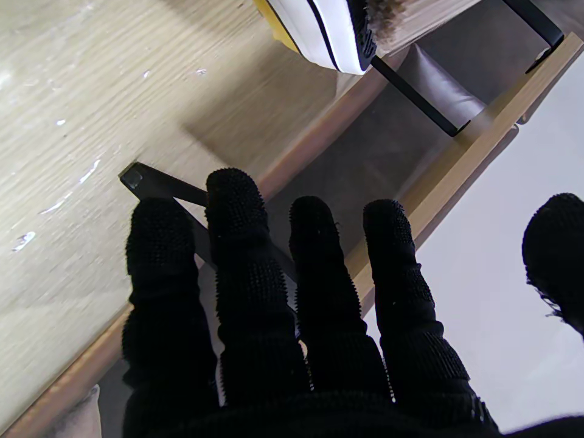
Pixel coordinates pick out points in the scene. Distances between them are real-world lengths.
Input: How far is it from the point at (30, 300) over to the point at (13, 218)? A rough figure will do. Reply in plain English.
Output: I'd say 10 centimeters.
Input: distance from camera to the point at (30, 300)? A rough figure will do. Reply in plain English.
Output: 26 centimeters or so.
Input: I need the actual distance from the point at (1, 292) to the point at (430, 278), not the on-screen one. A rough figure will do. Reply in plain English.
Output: Roughly 40 centimeters.
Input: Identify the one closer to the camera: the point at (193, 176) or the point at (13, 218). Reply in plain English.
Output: Looks like the point at (13, 218).
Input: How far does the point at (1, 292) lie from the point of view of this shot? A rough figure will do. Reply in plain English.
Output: Maybe 22 centimeters.
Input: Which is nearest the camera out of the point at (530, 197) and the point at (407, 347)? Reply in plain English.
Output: The point at (407, 347) is nearer the lens.
